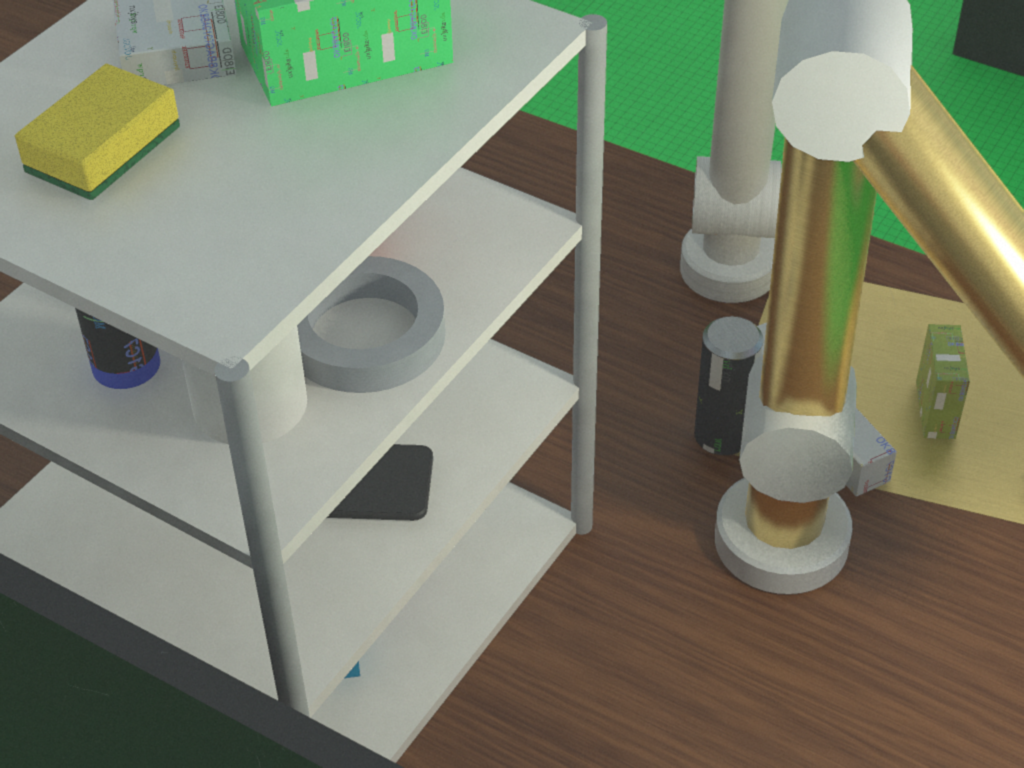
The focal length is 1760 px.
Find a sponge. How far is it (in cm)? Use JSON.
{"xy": [98, 131], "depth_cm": 106.2}
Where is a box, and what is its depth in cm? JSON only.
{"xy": [174, 39], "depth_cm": 113.1}
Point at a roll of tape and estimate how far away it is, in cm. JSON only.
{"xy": [386, 358], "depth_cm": 117.8}
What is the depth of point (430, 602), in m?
1.497
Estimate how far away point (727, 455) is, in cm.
161.9
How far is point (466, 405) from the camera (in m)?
1.418
